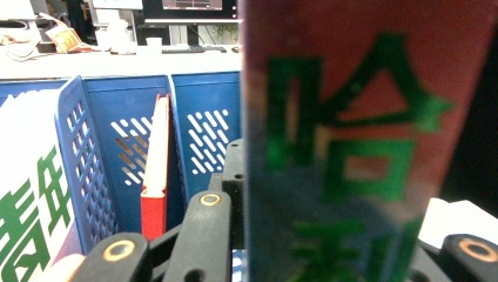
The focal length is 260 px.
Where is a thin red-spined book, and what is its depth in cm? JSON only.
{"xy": [155, 176], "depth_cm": 14.0}
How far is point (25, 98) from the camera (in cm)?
21.1
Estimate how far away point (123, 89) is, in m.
0.27
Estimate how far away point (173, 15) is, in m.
1.58
